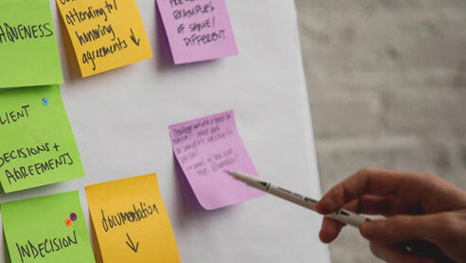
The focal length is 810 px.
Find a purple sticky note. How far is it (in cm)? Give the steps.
Position in the image: (213, 159)
Edge pixels: (194, 119), (234, 202)
Size in pixels = √((234 - 194)² + (202 - 119)²) = 92 px
True size ≈ 7.9 cm
Depth = focal length · true size / size in pixels = 810 · 7.9 / 92 = 69.6 cm
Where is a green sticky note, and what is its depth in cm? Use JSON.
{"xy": [49, 246], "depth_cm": 59.9}
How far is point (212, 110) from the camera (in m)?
0.70
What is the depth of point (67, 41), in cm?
61.4
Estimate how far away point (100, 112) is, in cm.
63.1
